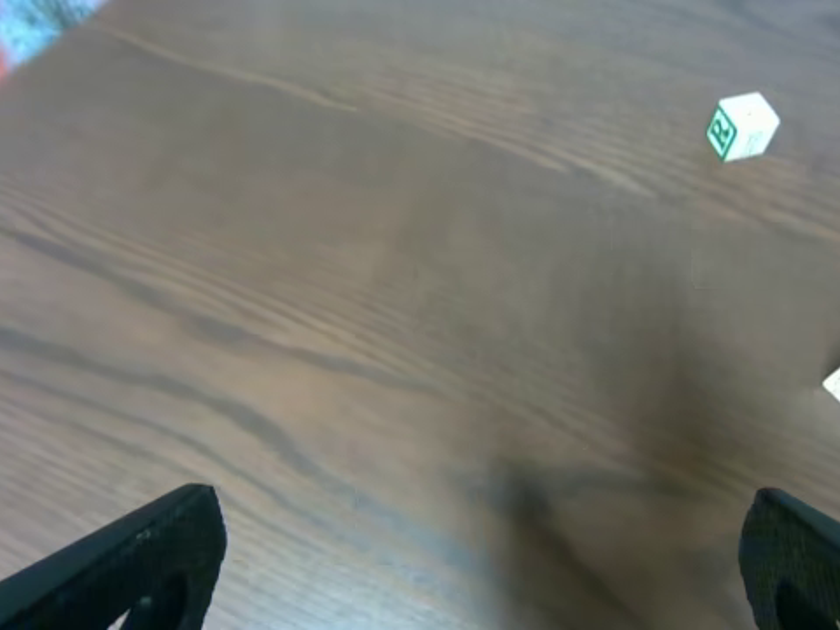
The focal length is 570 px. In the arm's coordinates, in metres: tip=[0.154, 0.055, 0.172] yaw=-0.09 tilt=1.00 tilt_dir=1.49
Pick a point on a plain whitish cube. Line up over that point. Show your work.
Plain whitish cube: pixel (746, 121)
Where the gripper would land: (473, 607)
Error right in the image ≈ 0.175 m
Error up in the image ≈ 0.284 m
Image right, in the arm's axes = (cos(yaw), sin(yaw)) = (cos(-0.09), sin(-0.09)) = (0.996, -0.090)
Image up, in the arm's axes = (-sin(yaw), cos(yaw)) = (0.090, 0.996)
Move = error right × image right + error up × image up = 0.175 × (0.996, -0.090) + 0.284 × (0.090, 0.996) = (0.200, 0.267) m
Target = tip + move = (0.154, 0.055) + (0.200, 0.267) = (0.354, 0.322) m
Length of the move = √(0.200² + 0.267²) = 0.334 m
Already lined up (within 0.02 m)? 0.334 ≥ 0.02, so no
